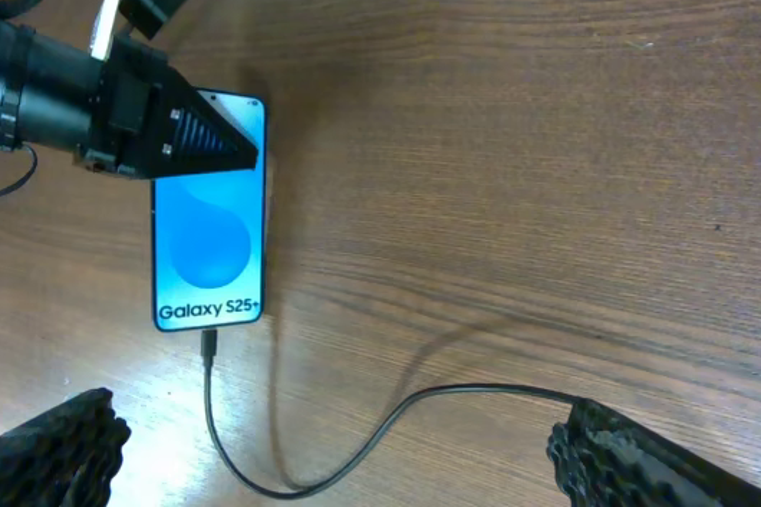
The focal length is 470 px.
> What's the spacing between the jaw tips and the phone? Roughly is fine.
0.24 meters
